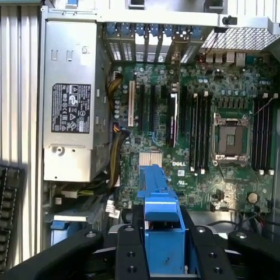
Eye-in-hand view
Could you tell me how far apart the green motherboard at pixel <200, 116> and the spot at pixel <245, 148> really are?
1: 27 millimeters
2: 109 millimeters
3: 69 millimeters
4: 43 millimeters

2

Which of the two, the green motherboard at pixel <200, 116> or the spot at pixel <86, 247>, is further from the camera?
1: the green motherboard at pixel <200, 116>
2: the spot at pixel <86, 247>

1

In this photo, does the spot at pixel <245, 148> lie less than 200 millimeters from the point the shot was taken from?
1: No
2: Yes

1

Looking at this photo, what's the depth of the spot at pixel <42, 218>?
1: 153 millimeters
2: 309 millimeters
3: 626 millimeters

2

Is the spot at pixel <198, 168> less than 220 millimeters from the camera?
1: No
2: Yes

1

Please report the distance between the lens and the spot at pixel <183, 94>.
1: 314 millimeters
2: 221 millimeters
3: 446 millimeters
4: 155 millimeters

3

